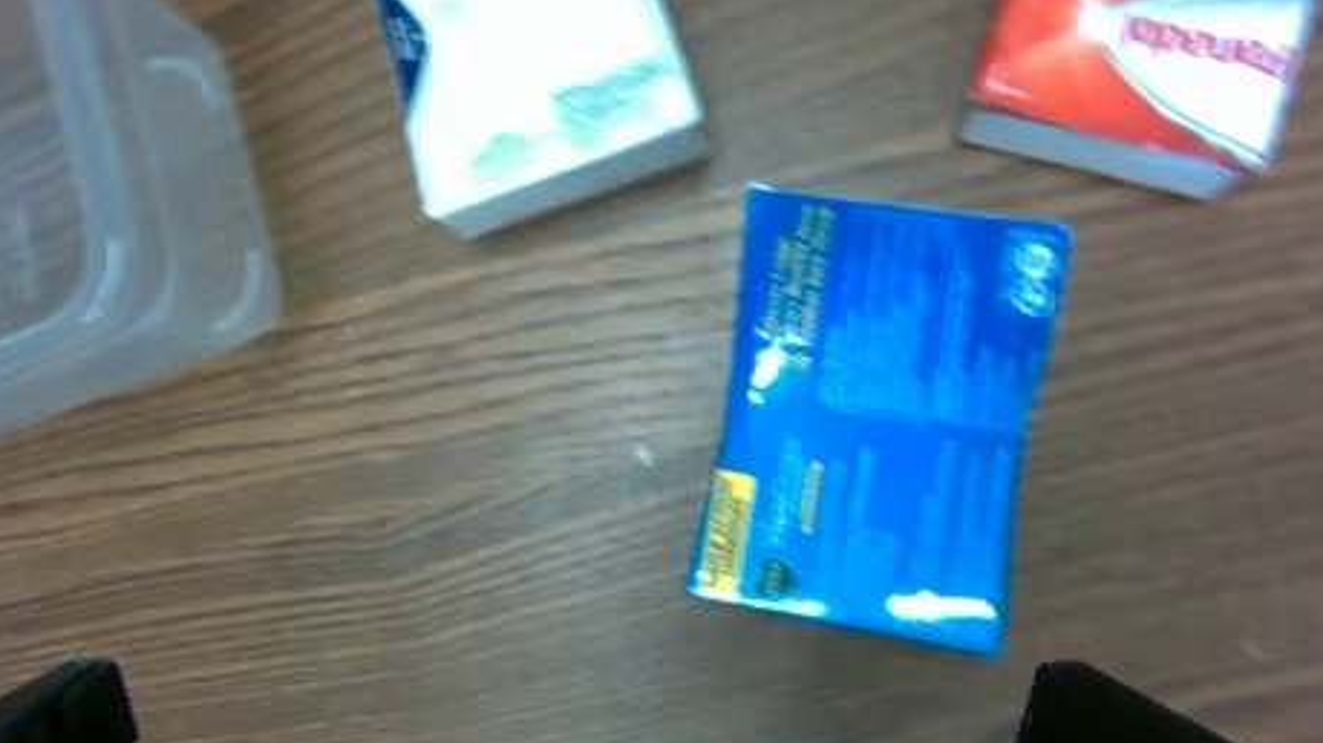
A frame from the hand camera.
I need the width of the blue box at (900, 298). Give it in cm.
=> I'd estimate 7.3 cm.
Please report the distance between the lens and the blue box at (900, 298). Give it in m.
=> It's 0.239 m away.
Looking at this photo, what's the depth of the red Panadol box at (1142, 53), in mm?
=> It's roughly 231 mm from the lens.
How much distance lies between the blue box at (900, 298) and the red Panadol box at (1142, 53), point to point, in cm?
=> Best guess: 8.4 cm.
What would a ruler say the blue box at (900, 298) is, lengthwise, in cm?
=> It comes to about 10.9 cm.
